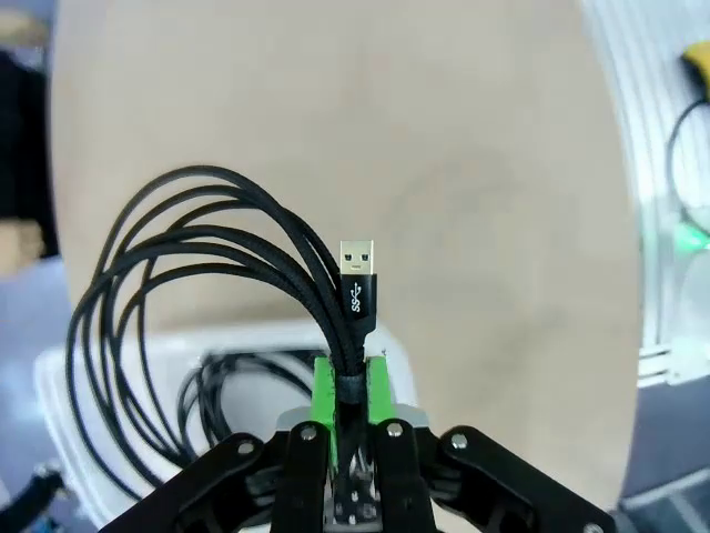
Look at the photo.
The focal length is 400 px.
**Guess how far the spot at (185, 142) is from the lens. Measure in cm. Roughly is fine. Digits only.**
34

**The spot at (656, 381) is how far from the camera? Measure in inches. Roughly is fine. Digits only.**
17

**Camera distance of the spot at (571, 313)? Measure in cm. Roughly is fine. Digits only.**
31

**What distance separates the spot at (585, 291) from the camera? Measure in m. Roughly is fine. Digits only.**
0.31

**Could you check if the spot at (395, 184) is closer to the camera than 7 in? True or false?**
false

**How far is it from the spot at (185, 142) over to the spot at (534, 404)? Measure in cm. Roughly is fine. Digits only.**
40

